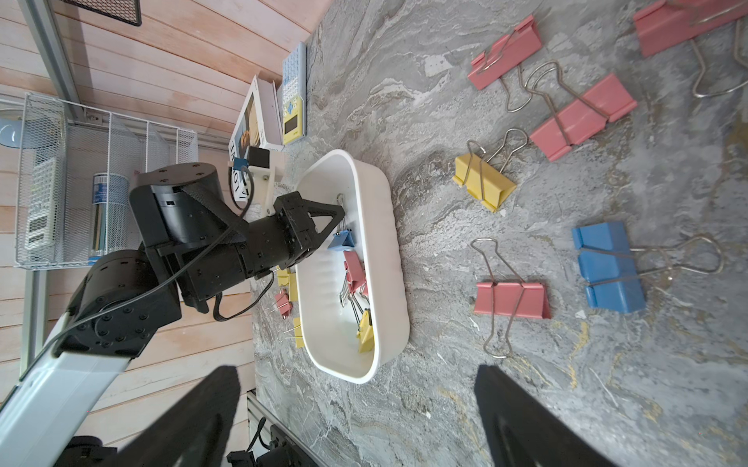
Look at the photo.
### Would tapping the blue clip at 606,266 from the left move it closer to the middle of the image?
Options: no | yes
no

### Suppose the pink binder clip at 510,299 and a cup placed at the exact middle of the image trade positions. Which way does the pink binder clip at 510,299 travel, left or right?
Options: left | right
left

